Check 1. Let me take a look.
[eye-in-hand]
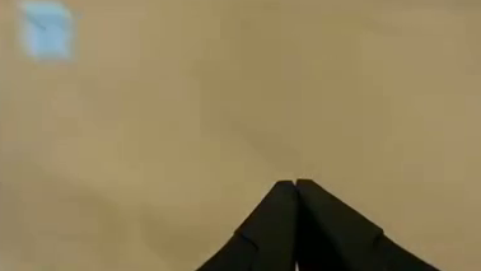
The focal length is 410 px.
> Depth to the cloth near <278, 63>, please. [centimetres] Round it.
25
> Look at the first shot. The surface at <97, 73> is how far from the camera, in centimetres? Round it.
25
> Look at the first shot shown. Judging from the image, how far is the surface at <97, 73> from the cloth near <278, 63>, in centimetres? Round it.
11
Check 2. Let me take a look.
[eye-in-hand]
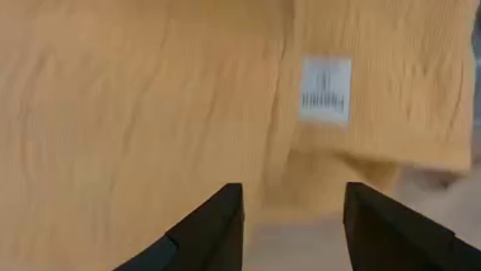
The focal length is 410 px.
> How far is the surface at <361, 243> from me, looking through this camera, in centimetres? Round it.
9
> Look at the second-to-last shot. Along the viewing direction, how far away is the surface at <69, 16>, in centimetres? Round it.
26
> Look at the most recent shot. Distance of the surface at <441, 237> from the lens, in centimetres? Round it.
7
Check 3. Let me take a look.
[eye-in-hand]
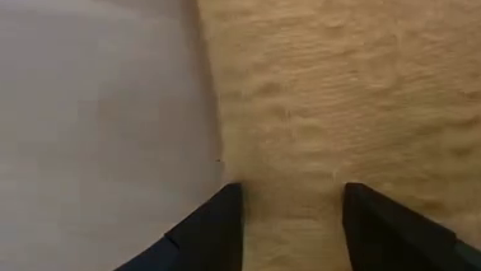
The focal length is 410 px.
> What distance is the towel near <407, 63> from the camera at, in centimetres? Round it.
11
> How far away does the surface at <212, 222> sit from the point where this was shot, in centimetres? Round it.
8
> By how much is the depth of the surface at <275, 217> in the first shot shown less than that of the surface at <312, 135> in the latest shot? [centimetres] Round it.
3
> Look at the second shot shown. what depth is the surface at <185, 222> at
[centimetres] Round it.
8
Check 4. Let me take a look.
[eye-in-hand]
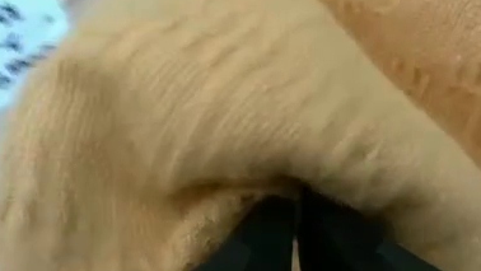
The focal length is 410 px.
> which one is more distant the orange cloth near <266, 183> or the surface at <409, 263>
orange cloth near <266, 183>
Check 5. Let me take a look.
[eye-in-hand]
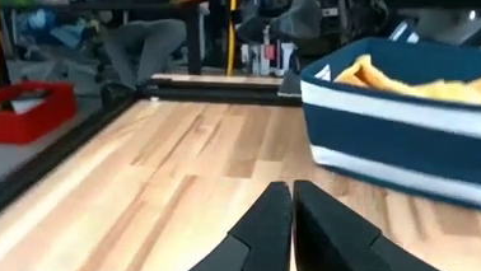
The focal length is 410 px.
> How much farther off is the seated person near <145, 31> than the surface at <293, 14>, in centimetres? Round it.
259
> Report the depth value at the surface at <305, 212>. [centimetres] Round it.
9
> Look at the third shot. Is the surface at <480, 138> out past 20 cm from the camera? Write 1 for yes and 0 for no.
0
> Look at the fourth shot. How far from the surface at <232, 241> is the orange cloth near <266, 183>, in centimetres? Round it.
3
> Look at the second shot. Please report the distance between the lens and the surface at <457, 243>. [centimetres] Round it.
7
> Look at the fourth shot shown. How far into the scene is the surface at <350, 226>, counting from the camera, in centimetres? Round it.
8
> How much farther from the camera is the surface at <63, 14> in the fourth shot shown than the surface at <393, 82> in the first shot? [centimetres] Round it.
9
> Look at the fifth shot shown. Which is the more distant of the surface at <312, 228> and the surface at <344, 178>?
surface at <344, 178>
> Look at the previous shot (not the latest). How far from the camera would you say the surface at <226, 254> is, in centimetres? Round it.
7
